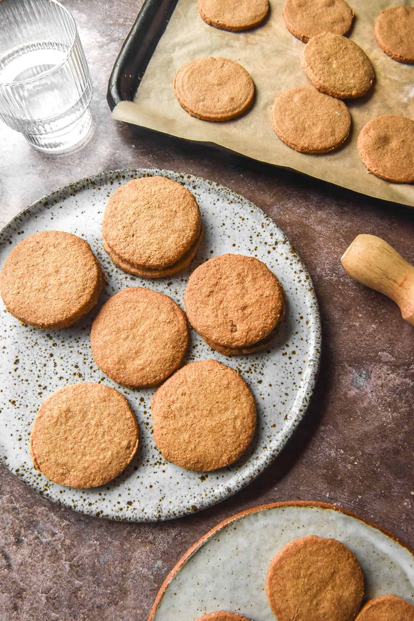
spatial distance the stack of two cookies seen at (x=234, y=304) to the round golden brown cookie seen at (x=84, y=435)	0.117 metres.
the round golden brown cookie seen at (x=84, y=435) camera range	0.398 metres.
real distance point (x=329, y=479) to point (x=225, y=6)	0.346 metres.
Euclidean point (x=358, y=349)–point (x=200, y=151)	0.174 metres.
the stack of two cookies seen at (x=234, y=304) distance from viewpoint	0.411 metres.
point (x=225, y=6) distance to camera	0.508 metres.
